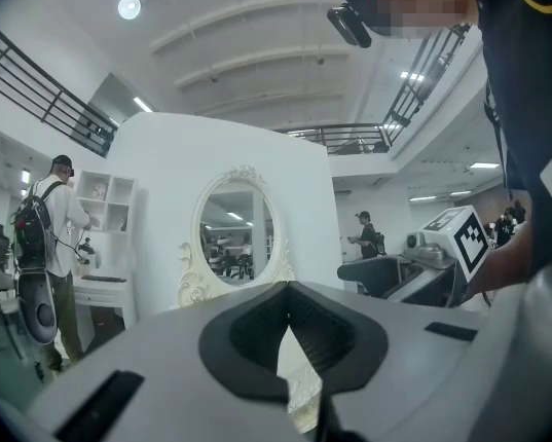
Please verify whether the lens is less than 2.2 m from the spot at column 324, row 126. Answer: No
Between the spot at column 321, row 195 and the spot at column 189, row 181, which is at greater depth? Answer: spot at column 189, row 181
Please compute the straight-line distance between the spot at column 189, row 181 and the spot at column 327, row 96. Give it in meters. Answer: 5.3
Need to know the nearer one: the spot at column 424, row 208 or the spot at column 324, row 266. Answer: spot at column 324, row 266
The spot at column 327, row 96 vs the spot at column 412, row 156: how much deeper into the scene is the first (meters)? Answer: 2.0
